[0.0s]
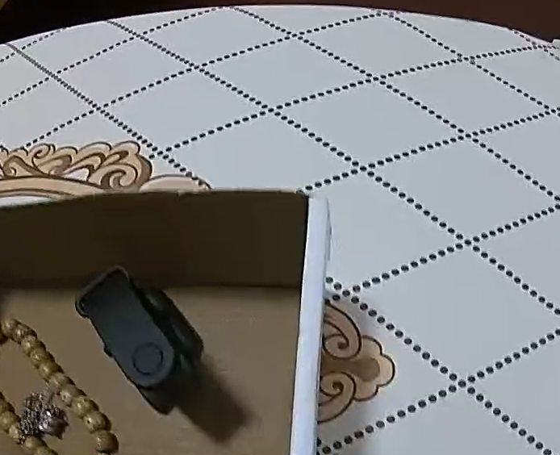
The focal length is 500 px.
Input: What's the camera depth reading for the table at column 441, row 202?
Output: 9.2 in
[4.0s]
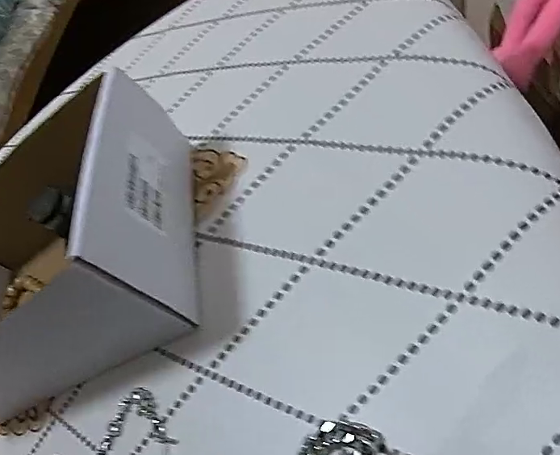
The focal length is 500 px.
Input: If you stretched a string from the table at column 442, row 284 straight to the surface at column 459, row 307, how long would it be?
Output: 0.4 in
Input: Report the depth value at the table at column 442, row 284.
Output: 6.5 in
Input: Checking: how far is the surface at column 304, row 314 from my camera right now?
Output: 7.4 in
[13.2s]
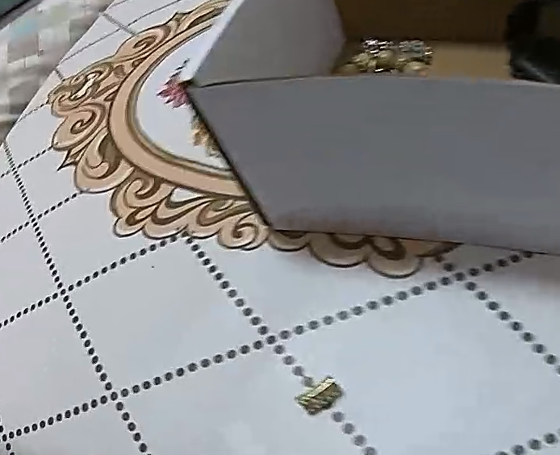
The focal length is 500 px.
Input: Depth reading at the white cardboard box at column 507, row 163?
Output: 4.6 in
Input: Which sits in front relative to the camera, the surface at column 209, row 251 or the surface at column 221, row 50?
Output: the surface at column 221, row 50
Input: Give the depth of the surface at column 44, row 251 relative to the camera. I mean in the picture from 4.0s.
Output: 12.4 in
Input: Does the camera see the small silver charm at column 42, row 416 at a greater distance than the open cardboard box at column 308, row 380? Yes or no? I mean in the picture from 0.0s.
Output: yes
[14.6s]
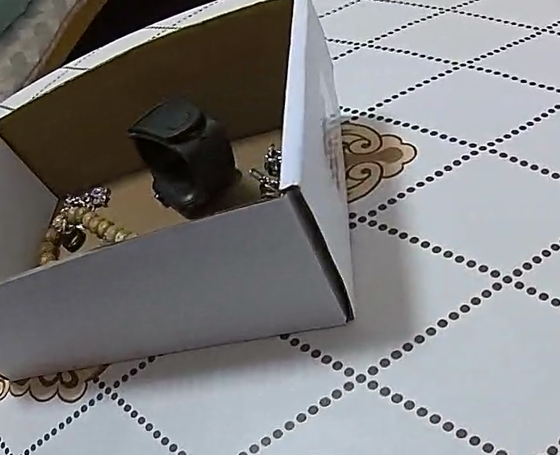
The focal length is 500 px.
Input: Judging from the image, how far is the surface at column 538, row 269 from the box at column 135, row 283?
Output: 5.4 in
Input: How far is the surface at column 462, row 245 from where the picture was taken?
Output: 7.0 in
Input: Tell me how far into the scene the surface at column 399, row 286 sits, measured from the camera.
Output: 6.9 in
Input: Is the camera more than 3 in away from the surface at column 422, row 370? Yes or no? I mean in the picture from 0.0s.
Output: yes
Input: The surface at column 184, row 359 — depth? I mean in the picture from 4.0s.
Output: 8.2 in
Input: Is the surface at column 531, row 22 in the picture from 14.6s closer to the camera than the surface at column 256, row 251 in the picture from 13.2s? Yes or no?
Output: no
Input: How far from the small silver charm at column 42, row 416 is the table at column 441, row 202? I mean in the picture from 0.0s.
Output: 8.2 in
